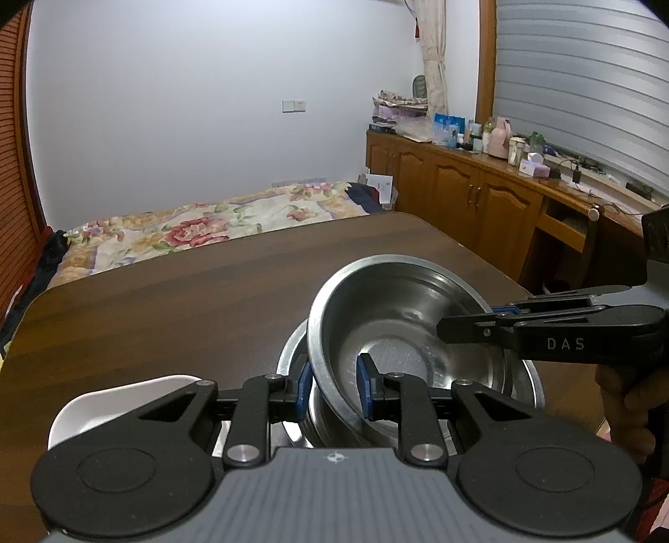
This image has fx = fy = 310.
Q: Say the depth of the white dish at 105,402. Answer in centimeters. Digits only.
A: 16.2
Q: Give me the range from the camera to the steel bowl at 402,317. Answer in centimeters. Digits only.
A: 21.2
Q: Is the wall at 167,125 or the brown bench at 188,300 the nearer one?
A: brown bench
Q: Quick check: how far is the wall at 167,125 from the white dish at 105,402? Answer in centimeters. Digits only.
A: 194.9
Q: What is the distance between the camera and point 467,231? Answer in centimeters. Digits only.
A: 146.0
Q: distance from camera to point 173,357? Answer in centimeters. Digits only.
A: 24.1
